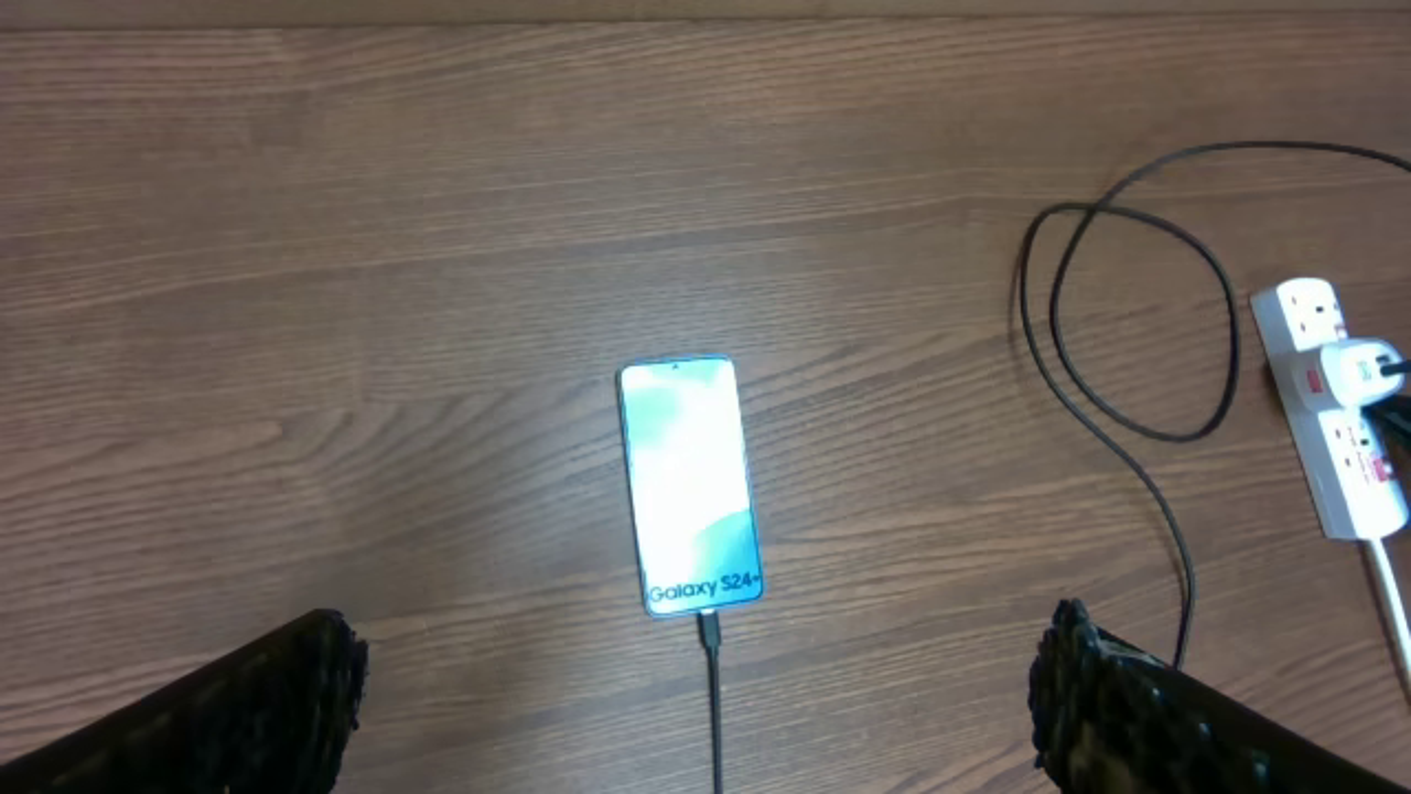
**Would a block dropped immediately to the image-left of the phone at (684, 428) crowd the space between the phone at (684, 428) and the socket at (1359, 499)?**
no

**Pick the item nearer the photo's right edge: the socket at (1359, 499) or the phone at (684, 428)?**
the socket

